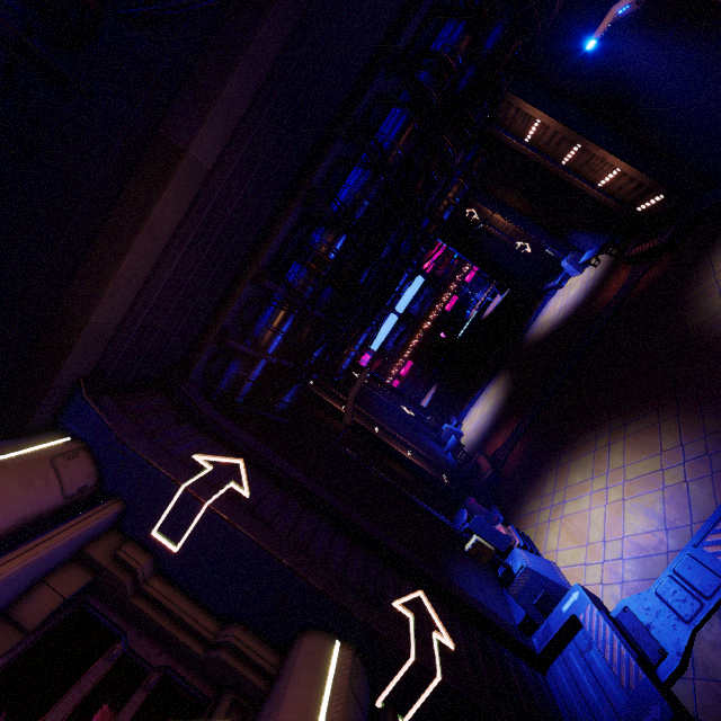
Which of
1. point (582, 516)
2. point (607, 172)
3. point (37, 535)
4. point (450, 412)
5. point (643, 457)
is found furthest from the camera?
point (450, 412)

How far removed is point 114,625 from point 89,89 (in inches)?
271

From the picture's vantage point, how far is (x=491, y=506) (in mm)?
10953

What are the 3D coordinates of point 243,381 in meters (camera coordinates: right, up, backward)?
(-2.82, -0.50, -8.71)

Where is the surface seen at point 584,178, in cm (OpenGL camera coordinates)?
(886, 721, -1428)

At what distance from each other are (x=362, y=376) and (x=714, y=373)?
24.4 feet

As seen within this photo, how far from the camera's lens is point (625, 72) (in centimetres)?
1041

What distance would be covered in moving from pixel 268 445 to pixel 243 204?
526cm

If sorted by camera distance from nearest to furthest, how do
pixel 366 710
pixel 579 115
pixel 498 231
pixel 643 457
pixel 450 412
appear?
1. pixel 366 710
2. pixel 643 457
3. pixel 579 115
4. pixel 498 231
5. pixel 450 412

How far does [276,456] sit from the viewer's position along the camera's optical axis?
7.38 m

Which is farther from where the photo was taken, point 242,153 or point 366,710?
point 242,153

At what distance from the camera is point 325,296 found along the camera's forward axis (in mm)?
9367

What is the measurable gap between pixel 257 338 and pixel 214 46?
5.39 m

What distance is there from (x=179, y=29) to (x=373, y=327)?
45.7 feet

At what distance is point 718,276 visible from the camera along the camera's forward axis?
939cm

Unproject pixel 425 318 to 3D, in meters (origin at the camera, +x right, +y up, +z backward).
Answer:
(9.66, 6.30, -53.78)

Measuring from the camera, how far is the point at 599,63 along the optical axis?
418 inches

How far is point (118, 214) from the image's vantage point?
454 centimetres

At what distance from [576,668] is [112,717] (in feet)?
22.6

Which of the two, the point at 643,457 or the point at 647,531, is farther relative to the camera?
the point at 643,457

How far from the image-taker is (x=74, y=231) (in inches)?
188

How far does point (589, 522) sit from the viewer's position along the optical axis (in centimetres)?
816
